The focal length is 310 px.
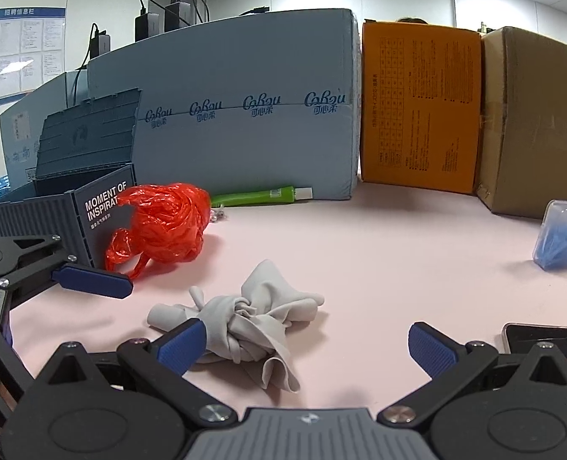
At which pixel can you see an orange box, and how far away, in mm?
[420,110], 443 mm

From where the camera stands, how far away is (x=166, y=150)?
1.516 feet

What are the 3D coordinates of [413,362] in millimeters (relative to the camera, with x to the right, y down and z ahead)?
(78, 80, 165)

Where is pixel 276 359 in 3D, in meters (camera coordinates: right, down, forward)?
(-0.005, 0.069, 0.159)

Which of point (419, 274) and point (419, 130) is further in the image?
point (419, 130)

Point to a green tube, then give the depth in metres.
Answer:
(261,196), 0.430 metres

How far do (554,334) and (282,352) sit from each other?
188 mm

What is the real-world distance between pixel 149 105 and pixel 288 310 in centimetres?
41.8

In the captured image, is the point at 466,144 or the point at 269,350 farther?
the point at 466,144

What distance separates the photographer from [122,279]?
0.630 ft

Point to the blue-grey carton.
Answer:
(241, 114)

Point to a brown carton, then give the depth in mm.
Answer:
(556, 135), 298 mm

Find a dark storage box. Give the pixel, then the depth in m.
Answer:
[71,203], 0.233 m

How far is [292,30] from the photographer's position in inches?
13.99

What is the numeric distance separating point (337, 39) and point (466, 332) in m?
0.36

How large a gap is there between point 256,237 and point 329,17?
29.9 centimetres

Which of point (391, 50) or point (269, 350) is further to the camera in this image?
point (391, 50)

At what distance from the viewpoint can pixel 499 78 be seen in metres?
0.32

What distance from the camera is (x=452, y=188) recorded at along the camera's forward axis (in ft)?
1.52

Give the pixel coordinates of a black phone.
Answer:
(556,345)

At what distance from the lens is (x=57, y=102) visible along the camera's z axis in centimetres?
48.3

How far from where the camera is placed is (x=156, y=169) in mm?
479

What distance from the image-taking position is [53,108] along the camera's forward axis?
1.620 feet
